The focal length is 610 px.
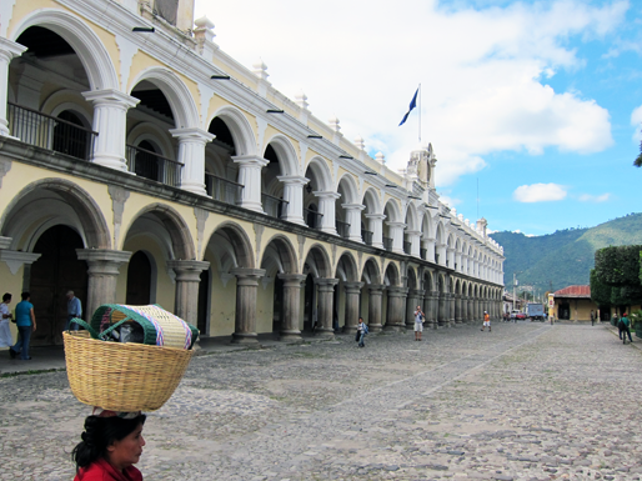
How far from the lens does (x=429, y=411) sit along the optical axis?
26.7ft

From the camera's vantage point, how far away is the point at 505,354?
18736mm

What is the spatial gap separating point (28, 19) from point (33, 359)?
22.0ft

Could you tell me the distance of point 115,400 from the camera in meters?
2.23

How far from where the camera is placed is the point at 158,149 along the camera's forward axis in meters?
18.4

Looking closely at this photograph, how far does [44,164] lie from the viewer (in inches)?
437

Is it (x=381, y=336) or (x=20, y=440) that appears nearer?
(x=20, y=440)

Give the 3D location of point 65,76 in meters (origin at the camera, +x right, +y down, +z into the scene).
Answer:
(-6.28, -4.02, 14.91)

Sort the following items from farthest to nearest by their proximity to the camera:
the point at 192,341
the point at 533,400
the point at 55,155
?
the point at 55,155
the point at 533,400
the point at 192,341

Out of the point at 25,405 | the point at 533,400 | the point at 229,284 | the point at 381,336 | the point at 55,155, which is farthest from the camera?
the point at 381,336

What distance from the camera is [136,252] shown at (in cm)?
1850

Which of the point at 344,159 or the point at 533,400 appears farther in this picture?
the point at 344,159

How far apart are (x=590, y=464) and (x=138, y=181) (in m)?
10.7

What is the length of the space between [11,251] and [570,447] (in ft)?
41.2

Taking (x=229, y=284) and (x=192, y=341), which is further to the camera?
(x=229, y=284)

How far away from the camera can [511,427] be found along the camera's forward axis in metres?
7.13

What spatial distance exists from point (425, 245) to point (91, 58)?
26946mm

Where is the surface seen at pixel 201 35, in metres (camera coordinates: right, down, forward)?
(-3.13, -5.37, 16.00)

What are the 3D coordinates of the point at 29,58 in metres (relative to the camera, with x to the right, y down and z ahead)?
(-6.66, -4.17, 13.86)

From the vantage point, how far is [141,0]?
14.3 m

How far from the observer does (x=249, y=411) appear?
7.92m

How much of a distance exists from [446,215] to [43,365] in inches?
1278

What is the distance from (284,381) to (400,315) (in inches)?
798
